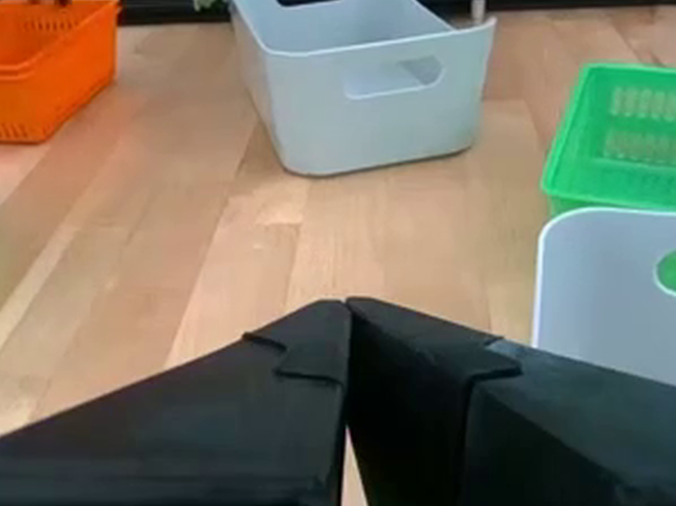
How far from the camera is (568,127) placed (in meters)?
0.380

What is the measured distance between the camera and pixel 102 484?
3.5 cm

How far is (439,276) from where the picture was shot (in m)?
0.373

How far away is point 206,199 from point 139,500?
41.5cm

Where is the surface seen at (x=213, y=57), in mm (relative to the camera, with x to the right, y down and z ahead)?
(-113, -177, 648)

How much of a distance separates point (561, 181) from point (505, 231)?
0.054 m

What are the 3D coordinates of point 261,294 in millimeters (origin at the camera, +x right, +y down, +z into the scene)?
(-39, 21, 365)

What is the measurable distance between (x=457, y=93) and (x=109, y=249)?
225 mm

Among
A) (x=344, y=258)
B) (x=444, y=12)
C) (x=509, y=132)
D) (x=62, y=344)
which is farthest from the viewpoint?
(x=444, y=12)

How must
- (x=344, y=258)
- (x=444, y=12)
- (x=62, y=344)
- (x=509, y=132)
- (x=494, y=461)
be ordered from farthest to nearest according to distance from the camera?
1. (x=444, y=12)
2. (x=509, y=132)
3. (x=344, y=258)
4. (x=62, y=344)
5. (x=494, y=461)

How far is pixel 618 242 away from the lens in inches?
10.39

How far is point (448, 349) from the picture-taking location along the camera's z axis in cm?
7.6

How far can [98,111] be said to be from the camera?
22.07 inches

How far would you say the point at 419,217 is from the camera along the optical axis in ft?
1.367

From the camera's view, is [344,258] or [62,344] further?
[344,258]

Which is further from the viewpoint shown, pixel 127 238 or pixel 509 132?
pixel 509 132

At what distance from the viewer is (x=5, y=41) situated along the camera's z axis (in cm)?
59.4

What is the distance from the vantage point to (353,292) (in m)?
0.364

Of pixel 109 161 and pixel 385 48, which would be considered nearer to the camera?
pixel 385 48

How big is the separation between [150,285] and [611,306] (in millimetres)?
218

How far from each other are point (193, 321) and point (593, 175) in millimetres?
246

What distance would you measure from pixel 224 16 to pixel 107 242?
409 mm

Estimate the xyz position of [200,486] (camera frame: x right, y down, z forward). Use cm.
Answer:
(-0.7, 1.1, 3.6)
